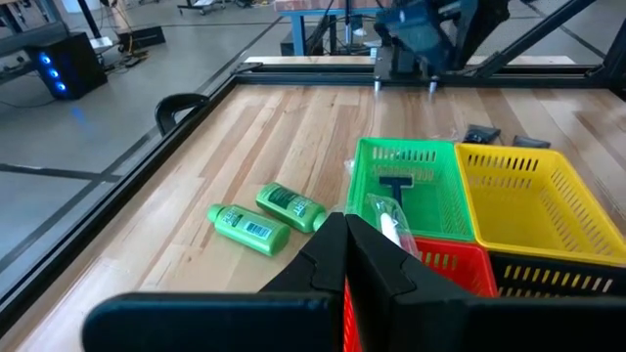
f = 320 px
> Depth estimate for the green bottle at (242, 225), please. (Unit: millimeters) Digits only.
339
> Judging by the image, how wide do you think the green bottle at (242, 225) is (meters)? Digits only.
0.034
